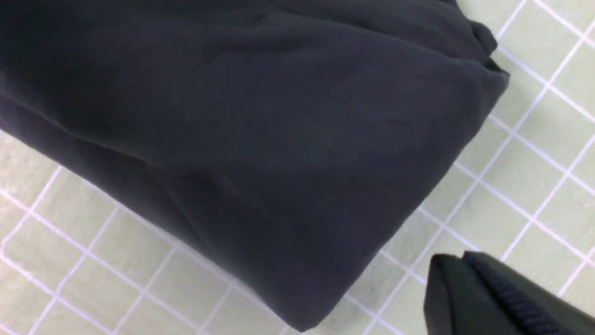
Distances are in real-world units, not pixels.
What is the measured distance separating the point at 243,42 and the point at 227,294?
0.549 feet

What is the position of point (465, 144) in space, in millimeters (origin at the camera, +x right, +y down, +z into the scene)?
(97, -19, 256)

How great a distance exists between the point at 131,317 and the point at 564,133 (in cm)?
31.9

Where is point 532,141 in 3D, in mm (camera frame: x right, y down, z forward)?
(152, -23, 285)

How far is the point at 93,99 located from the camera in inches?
9.75

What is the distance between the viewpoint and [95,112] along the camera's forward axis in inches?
9.76

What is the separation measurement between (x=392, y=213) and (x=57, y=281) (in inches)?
9.10

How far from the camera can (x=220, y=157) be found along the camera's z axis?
24.5 cm

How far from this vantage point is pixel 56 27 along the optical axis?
0.814ft

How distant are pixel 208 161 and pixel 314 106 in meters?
0.070

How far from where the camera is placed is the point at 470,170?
288 millimetres

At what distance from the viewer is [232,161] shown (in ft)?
0.802

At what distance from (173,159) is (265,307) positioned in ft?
0.399

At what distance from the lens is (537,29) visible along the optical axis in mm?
279

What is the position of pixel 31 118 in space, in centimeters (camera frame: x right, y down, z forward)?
(-16.5, -3.4, 25.5)

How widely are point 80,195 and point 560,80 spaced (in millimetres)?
332

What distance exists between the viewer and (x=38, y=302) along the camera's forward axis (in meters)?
0.291

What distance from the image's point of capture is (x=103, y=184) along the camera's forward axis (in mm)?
259
